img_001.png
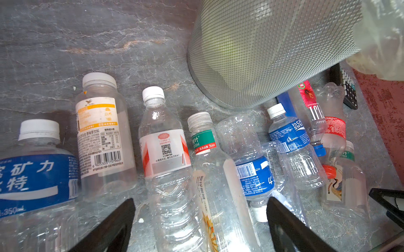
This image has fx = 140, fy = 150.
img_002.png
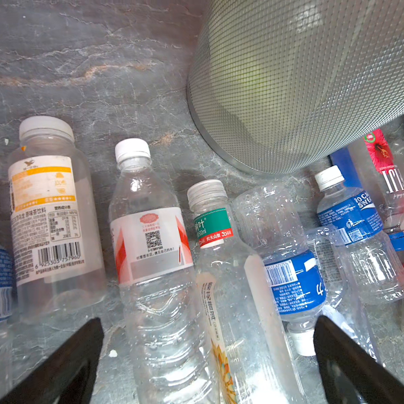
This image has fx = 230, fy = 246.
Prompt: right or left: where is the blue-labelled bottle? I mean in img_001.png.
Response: right

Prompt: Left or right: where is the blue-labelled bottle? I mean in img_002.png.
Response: right

